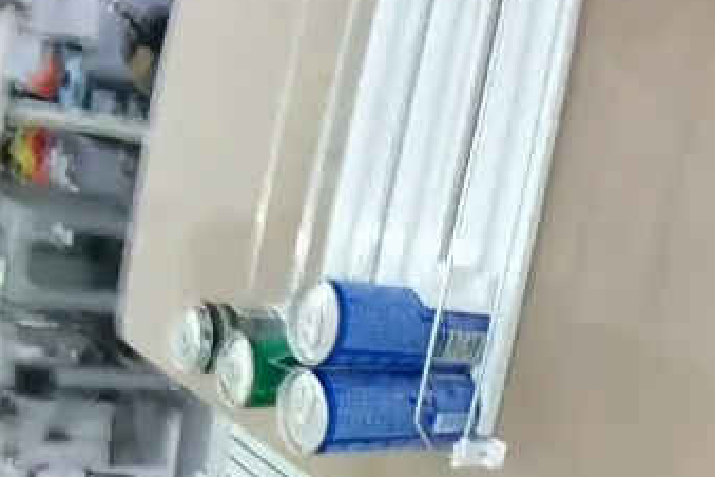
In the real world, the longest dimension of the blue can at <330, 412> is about 12.8cm.
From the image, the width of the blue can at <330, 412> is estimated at 4.9cm.
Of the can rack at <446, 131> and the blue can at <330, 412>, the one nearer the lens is the blue can.
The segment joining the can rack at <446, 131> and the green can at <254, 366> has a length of 22.5cm.
